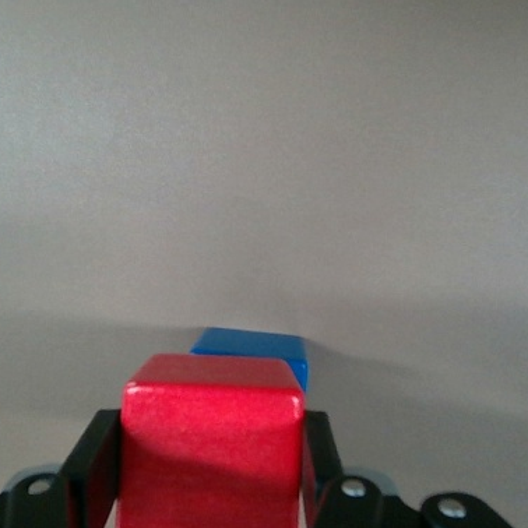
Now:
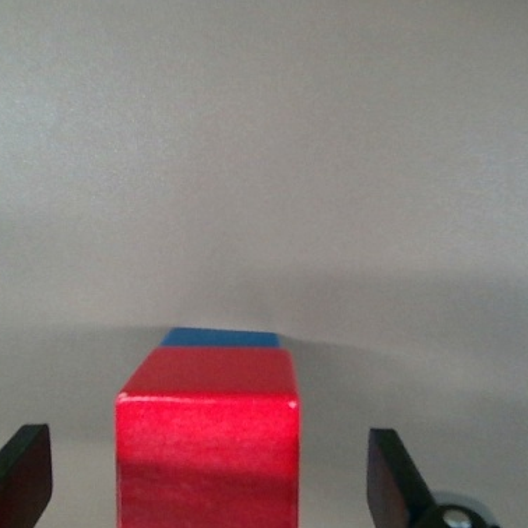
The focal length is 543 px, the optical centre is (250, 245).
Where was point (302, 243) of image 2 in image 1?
[329, 256]
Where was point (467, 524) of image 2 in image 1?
on the gripper
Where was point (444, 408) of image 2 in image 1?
[454, 414]
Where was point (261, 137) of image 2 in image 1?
[297, 159]
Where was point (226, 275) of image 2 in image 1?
[259, 282]
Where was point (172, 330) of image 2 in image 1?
[207, 329]
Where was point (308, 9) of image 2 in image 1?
[343, 45]
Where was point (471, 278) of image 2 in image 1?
[483, 295]
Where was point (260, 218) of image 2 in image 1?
[292, 232]
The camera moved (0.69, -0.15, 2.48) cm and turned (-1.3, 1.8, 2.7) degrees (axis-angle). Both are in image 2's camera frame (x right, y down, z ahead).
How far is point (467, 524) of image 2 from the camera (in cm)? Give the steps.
Match in image 1: it moves with the camera, so can't triangulate
Estimated depth ≈ 10.2 cm
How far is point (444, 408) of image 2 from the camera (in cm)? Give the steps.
Match in image 1: (454, 414)
Lens distortion: small
Without the rotation = (454, 414) rotated by (1.3, -1.8, -2.7) degrees = (441, 390)
Shift in y = 390 - 408 = -18 px
Pixels from centre = 390 - 245 = 145 px
Depth = (focal length · move down - pixels from centre · move ahead) / shift = (543 · (-0.15) - 145 · 2.48) / (-18) = (-81.45 - 359.6) / (-18) = -441.05 / (-18) = 24.5 cm
